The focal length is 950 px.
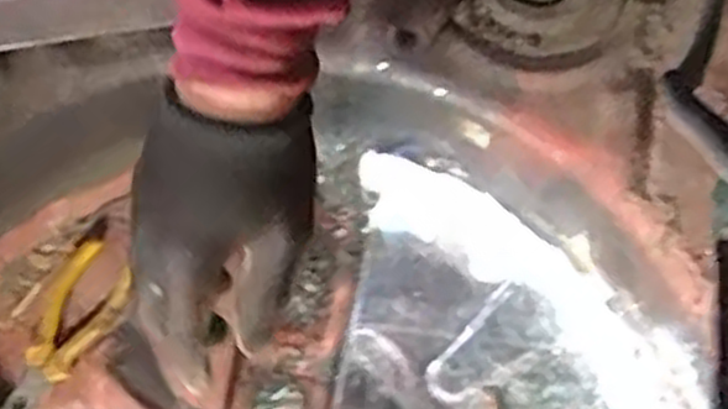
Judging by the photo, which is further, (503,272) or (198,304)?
(503,272)

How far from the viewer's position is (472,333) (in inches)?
28.32

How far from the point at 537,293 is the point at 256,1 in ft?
1.314

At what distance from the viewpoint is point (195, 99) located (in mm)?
429

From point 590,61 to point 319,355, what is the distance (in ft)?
0.924

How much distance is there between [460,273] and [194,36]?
359 mm

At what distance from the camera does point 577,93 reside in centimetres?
65.6

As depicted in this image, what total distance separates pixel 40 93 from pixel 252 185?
10.56 inches

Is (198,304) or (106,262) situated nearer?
(198,304)

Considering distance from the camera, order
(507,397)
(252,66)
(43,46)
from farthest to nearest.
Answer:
(507,397) → (43,46) → (252,66)

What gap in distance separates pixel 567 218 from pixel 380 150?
155 mm

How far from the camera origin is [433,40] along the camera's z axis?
65.8cm

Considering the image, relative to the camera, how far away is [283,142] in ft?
1.403

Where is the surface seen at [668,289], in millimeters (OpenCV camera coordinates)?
(186, 53, 621)

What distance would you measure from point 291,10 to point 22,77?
0.922ft

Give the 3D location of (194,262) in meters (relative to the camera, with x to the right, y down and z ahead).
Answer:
(-0.078, 0.027, 0.431)

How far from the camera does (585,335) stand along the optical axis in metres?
0.721

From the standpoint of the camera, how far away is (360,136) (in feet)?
2.426

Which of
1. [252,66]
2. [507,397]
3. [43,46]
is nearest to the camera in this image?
[252,66]

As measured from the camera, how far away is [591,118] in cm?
65.0

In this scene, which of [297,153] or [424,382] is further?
[424,382]

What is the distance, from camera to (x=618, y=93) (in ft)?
2.144

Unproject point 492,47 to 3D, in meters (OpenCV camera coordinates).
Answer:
(0.085, -0.106, 0.663)
